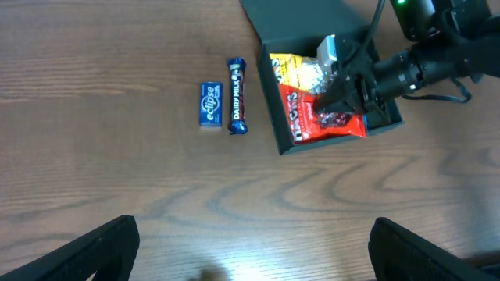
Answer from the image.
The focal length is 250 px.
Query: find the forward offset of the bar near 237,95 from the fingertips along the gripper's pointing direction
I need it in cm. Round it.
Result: I'd say 37 cm.
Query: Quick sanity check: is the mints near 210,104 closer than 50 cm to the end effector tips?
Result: yep
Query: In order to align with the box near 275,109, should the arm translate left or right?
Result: right
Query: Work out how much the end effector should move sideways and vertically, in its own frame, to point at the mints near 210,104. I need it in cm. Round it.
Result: Move the gripper 7 cm left and 7 cm down.
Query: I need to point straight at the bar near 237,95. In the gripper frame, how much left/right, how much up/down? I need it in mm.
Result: The sideways and vertical offset from the gripper's axis to the bar near 237,95 is 26 mm left and 54 mm down.
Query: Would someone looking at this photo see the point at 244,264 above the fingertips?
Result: Nope.
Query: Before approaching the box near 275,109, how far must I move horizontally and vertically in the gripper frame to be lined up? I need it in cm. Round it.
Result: The in-plane displacement from the gripper axis to the box near 275,109 amounts to 4 cm right and 7 cm down.
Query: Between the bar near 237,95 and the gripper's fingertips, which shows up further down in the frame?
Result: In the frame, the gripper's fingertips appear further down.
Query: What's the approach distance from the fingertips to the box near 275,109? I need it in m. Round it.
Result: About 0.35 m.
